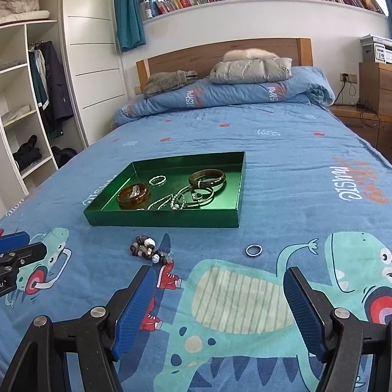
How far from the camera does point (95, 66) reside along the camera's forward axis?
154.4 cm

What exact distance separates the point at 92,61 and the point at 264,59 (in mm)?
1432

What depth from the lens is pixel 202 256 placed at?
281 millimetres

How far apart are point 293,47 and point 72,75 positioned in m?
1.770

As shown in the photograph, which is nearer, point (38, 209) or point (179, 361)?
point (179, 361)

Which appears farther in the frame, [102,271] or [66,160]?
[66,160]

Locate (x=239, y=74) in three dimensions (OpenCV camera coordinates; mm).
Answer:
(254, -783, 1208)

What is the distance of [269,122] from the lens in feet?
2.730

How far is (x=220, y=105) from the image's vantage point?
1.335 meters

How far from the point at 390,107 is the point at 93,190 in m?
1.914

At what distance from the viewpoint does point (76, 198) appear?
0.537m

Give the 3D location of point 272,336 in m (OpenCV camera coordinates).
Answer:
(0.072, 0.138, 0.169)

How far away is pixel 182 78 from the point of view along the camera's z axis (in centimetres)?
138.7

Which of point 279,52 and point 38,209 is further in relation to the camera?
point 279,52

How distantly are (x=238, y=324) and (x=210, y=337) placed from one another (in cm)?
3.3

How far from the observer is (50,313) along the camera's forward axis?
241mm

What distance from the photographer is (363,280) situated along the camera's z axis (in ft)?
0.600
